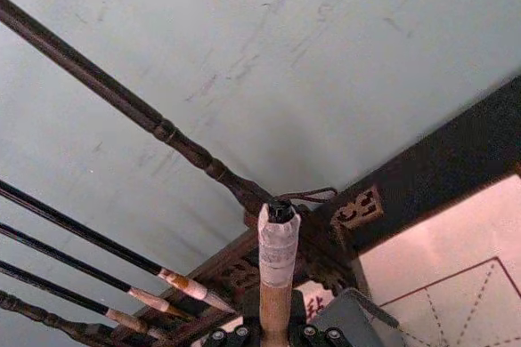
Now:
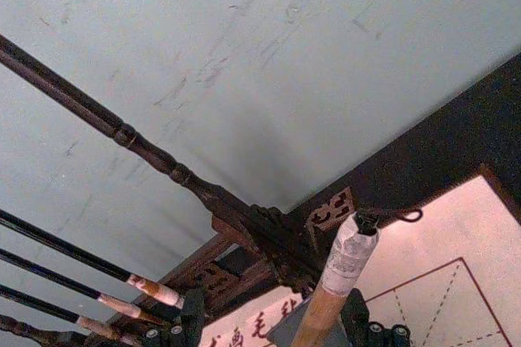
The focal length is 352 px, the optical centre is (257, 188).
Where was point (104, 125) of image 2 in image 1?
[145, 120]
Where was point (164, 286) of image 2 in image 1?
[193, 280]
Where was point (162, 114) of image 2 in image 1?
[191, 111]
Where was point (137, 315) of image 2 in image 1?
[165, 309]
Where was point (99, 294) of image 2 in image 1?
[129, 287]
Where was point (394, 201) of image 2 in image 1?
[425, 200]
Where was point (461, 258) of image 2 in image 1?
[496, 258]
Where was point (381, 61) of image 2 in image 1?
[412, 59]
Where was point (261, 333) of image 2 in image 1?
hidden
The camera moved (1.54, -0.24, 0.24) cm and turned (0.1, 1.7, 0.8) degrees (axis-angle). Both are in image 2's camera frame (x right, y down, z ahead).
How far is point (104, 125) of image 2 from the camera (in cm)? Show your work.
In image 1: (145, 120)
Lens distortion: small
With the camera's turn undone = (145, 120) rotated by (-0.1, -1.7, -0.8) degrees = (132, 122)
Disparity in x = 132 − 104 = 28 px
Pixels from centre = 132 − 257 = -125 px
Depth = (focal length × move right − pixels from centre × move ahead) / disparity = (352 × 1.54 − (-125) × 0.24) / 28 = (542.08 − (-30)) / 28 = 572.08 / 28 = 20.4 cm
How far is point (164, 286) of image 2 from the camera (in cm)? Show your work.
In image 1: (193, 280)
Lens distortion: small
With the camera's turn undone = (193, 280) rotated by (-0.1, -1.7, -0.8) degrees = (183, 282)
Disparity in x = 183 − 164 = 19 px
Pixels from centre = 183 − 257 = -74 px
Depth = (focal length × move right − pixels from centre × move ahead) / disparity = (352 × 1.54 − (-74) × 0.24) / 19 = (542.08 − (-17.76)) / 19 = 559.84 / 19 = 29.5 cm
